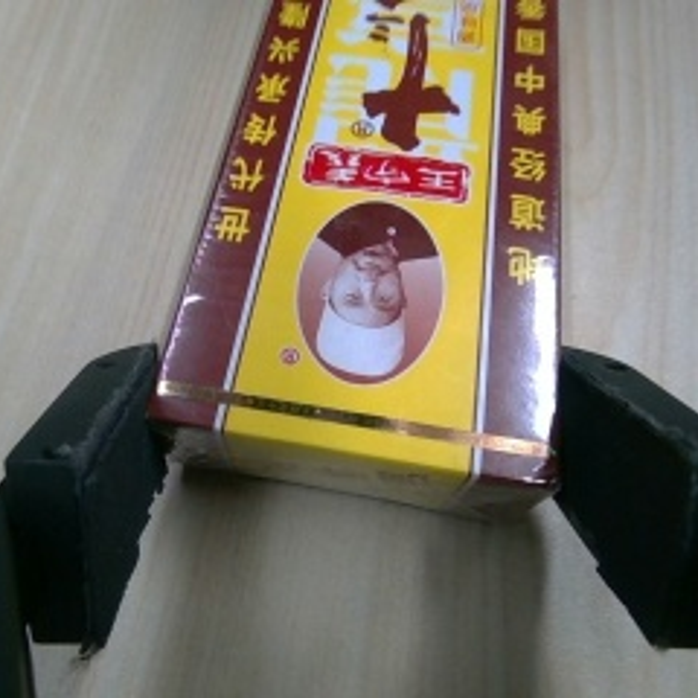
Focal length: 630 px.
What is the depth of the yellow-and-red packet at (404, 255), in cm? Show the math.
Actual size ≈ 5.1 cm
Endpoints: (195, 253), (555, 257)
Size in pixels = √((555 - 195)² + (257 - 253)²) = 360 px
Distance from the camera = focal length · actual size / size in pixels = 630 · 5.1 / 360 = 8.9 cm
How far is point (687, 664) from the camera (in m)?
0.093
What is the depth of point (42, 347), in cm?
12.4
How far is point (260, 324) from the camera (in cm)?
8.5
